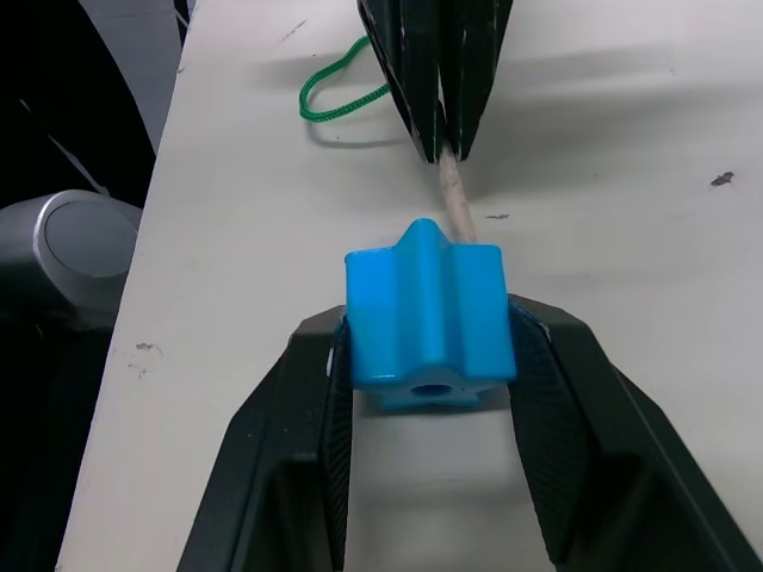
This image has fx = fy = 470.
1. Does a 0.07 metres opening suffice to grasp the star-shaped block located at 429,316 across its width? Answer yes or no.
yes
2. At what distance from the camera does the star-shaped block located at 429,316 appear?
around 77 millimetres
